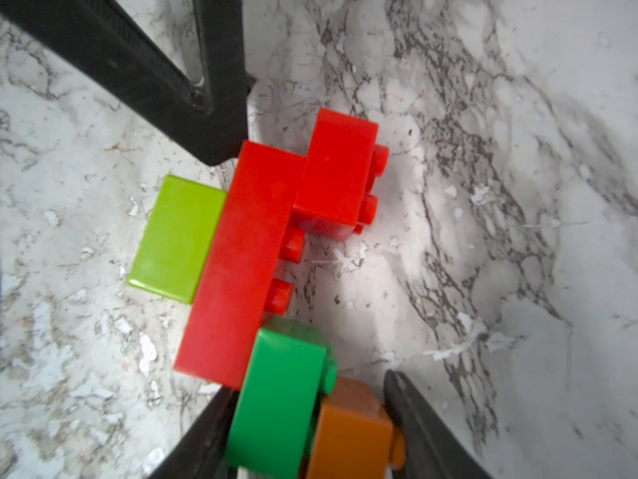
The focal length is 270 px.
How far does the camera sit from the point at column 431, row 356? 0.103 m
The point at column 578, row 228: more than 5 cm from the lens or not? Yes
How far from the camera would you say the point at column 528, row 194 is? 0.115 m
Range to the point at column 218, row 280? 0.075 m
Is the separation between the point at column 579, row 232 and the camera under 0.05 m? No
